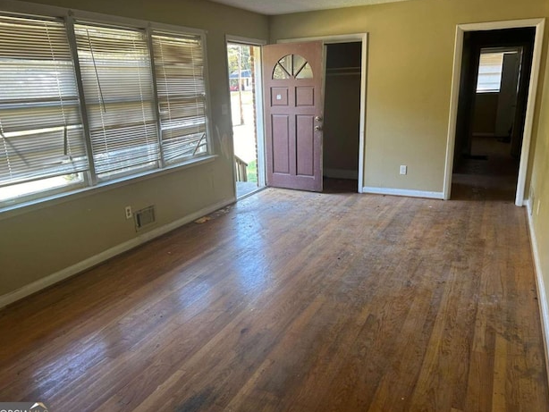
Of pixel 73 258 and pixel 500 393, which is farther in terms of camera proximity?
pixel 73 258

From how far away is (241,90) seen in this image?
9.15 m

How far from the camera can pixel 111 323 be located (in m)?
2.70

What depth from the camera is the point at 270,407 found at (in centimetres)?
195

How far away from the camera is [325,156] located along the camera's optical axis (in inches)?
268

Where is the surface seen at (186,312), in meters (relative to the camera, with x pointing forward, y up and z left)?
(2.80, -0.71, 0.59)

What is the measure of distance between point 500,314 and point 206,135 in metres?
3.47

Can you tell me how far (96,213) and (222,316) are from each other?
159 cm

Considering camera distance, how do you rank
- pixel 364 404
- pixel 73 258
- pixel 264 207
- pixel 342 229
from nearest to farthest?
1. pixel 364 404
2. pixel 73 258
3. pixel 342 229
4. pixel 264 207

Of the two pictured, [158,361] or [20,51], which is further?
[20,51]

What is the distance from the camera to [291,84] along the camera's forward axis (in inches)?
221

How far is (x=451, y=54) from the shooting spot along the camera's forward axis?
488 centimetres

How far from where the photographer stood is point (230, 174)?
534 cm

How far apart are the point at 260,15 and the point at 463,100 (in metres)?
3.91

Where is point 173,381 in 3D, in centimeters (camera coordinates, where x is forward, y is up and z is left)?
(214, -90, 51)

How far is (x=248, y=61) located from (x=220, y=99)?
4.62 m

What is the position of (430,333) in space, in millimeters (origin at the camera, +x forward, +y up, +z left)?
(2487, -755, -922)

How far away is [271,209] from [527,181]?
2.96 m

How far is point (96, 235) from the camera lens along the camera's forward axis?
11.8ft

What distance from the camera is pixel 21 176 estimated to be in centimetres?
299

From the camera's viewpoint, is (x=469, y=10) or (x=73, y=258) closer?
(x=73, y=258)

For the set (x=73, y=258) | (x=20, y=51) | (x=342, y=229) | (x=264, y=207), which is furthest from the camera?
(x=264, y=207)

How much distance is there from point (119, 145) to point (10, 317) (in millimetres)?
1652
